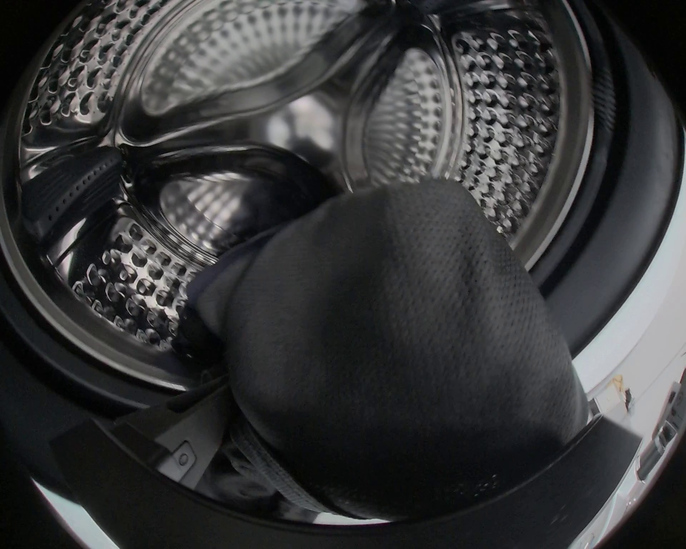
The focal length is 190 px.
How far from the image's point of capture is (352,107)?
0.17 metres

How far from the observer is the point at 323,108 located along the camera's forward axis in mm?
156

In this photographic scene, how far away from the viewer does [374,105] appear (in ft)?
0.57

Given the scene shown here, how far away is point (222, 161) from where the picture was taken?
170 millimetres

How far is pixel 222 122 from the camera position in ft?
0.46

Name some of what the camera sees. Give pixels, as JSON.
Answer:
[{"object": "washing machine drum", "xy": [215, 106]}, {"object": "garment", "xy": [401, 343]}]
